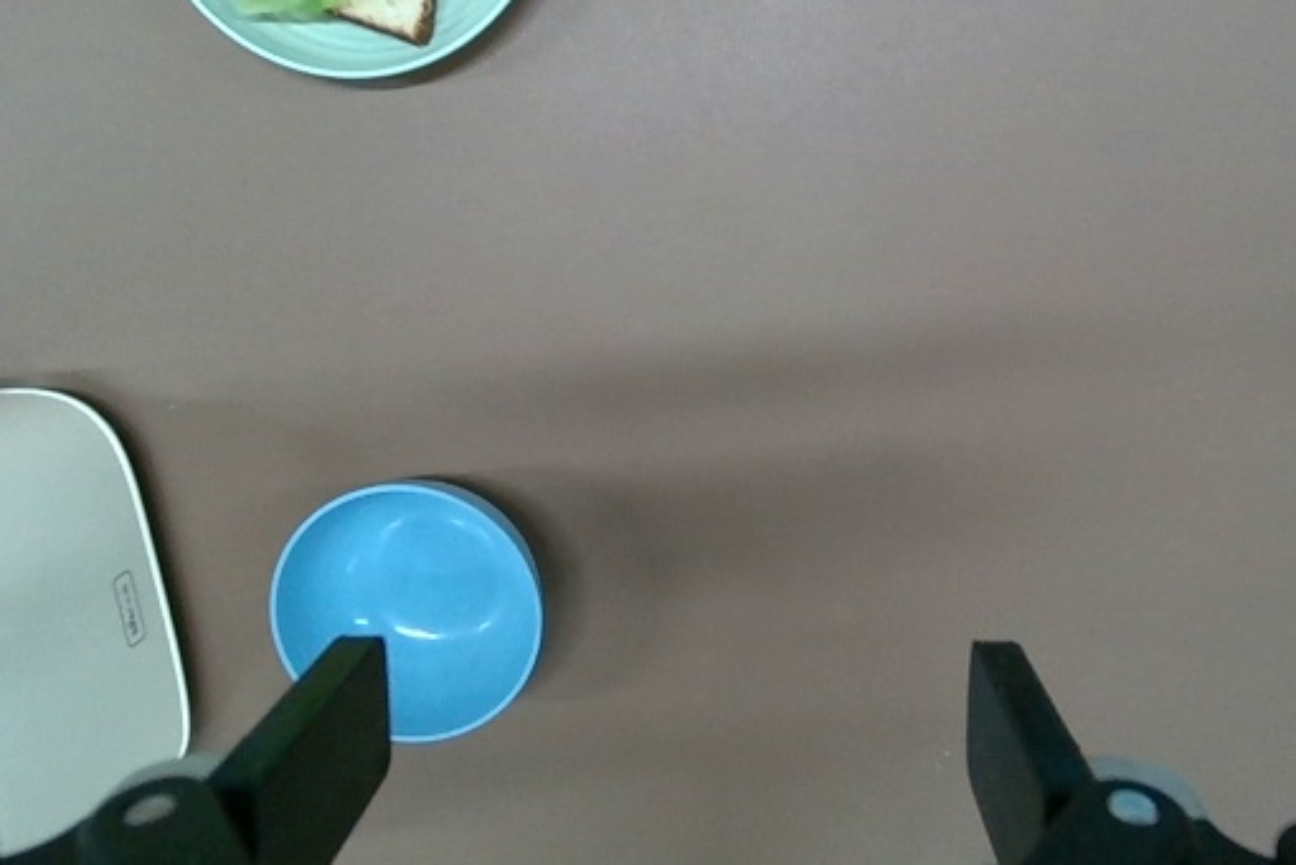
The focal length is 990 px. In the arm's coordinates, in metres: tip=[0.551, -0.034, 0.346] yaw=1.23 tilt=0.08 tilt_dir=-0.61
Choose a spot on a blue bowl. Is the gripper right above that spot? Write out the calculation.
Blue bowl: pixel (419, 564)
Spot straight below the gripper: (740, 298)
Offset right in the picture ≈ -0.175 m
Offset up in the picture ≈ -0.138 m
Picture right, in the arm's axes = (cos(yaw), sin(yaw)) = (cos(1.23), sin(1.23)) = (0.334, 0.942)
Picture up, in the arm's axes = (-sin(yaw), cos(yaw)) = (-0.942, 0.334)
Move = offset right × picture right + offset up × picture up = -0.175 × (0.334, 0.942) + (-0.138) × (-0.942, 0.334) = (0.072, -0.211) m
Target = tip + move = (0.551, -0.034) + (0.072, -0.211) = (0.623, -0.245) m
Distance to move = √(0.072² + (-0.211)²) = 0.223 m
Lined up (within 0.02 m)? 0.223 ≥ 0.02, so no
